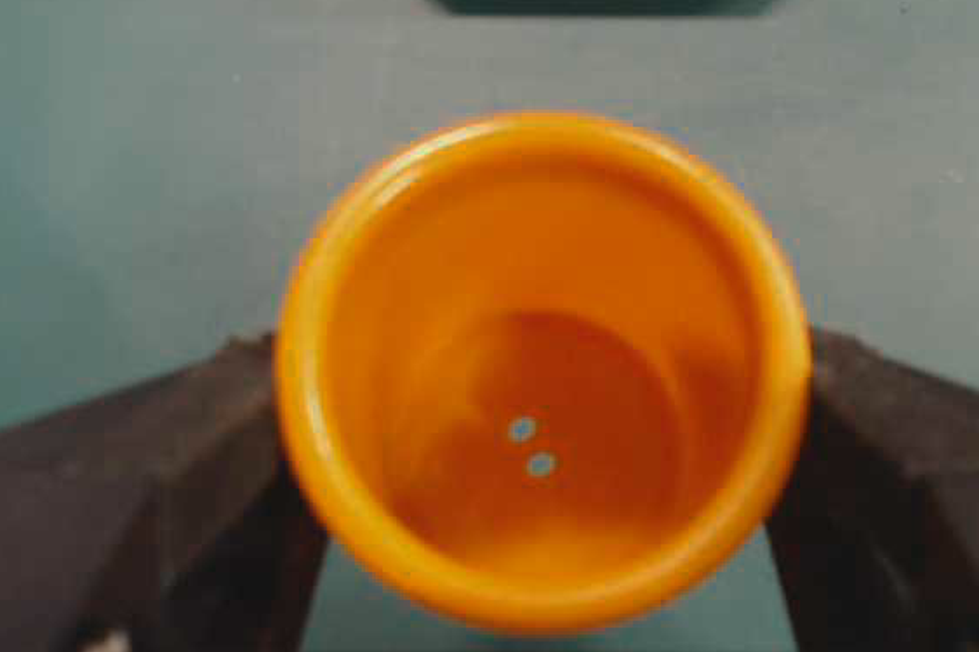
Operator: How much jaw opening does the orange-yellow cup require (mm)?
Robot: About 55 millimeters.
